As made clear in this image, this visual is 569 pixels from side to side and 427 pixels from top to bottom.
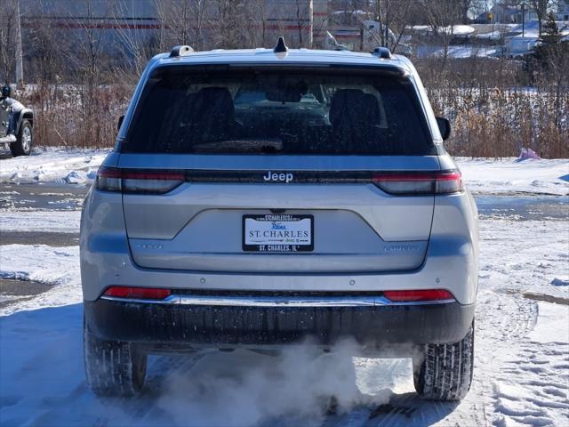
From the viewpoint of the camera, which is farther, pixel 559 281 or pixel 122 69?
pixel 122 69

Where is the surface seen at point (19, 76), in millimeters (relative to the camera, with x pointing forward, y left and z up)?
(24375, 7542, 3879)

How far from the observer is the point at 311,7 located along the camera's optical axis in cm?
2620

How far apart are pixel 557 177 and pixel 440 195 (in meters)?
11.4

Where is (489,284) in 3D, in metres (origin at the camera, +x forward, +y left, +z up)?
(7.61, -1.82, -0.63)

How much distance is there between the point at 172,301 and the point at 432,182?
136 centimetres

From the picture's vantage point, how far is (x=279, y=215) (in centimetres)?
401

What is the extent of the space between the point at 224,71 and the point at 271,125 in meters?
0.40

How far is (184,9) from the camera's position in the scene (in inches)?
894

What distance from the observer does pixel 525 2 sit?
60375 millimetres

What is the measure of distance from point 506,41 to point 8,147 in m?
44.7

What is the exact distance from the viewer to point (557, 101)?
1875 centimetres

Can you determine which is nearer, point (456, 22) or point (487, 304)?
point (487, 304)

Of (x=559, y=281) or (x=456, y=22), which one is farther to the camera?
(x=456, y=22)

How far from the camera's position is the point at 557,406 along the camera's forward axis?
4.70 meters

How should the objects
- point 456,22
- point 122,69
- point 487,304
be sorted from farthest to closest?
1. point 456,22
2. point 122,69
3. point 487,304

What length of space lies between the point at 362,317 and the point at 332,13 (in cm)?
2871

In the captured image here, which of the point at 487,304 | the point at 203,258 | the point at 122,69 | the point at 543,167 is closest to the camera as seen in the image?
the point at 203,258

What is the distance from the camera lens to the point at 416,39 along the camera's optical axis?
27.8 m

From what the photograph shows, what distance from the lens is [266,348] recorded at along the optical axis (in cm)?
421

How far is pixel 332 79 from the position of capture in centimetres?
434

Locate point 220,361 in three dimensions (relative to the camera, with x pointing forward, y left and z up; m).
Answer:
(5.45, 0.40, -0.94)

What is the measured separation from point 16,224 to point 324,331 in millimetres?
7435
